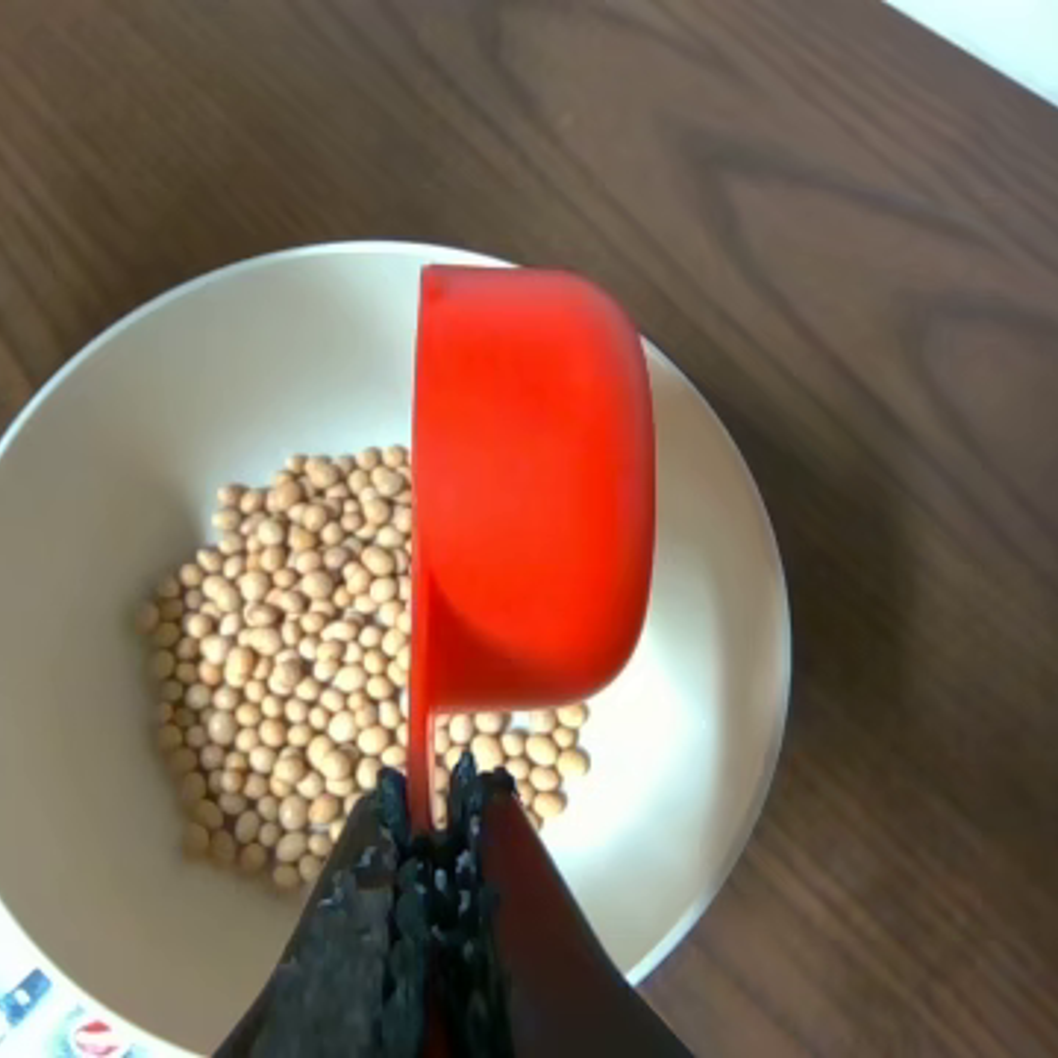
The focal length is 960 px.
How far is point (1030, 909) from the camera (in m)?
0.25
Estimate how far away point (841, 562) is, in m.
0.28
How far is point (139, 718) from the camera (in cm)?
23.7
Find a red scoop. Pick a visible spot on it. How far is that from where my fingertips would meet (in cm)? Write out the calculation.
Where the fingertips would meet: at (406, 874), depth ≈ 9.5 cm
Red scoop: at (527, 483), depth ≈ 9.5 cm
Ahead = object depth - fingertip depth = 9.5 - 9.5 = 0.0 cm
Right of the fingertips ≈ 1.2 cm
Down from the fingertips ≈ -3.9 cm
Total distance = sqrt(ahead^2 + right^2 + down^2) = sqrt(0.0^2 + 1.2^2 + (-3.9)^2) = 4.1 cm
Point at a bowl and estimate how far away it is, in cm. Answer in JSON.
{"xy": [51, 636], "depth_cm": 21.7}
